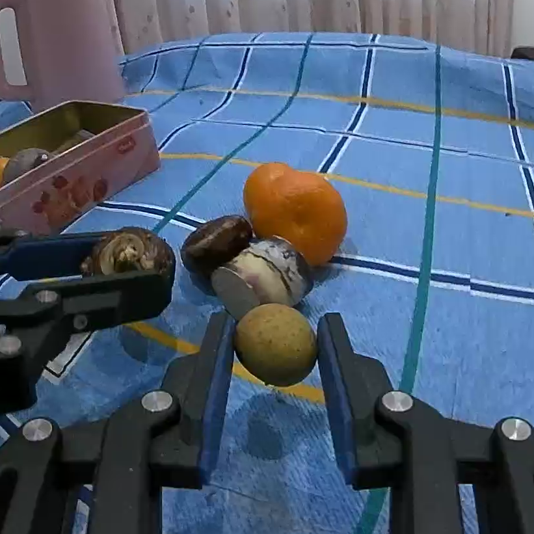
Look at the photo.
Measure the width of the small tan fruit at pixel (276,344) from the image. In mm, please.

26 millimeters.

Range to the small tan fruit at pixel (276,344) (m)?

0.112 meters.

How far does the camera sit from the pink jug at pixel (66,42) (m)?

0.426 meters.

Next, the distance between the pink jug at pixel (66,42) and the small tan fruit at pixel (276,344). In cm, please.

48.8 centimeters.

